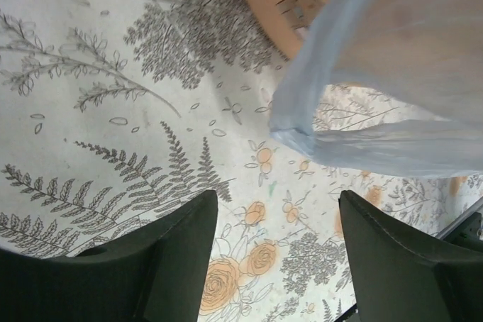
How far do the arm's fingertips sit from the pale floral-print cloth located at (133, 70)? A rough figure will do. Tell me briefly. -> 101 mm from the fingertips.
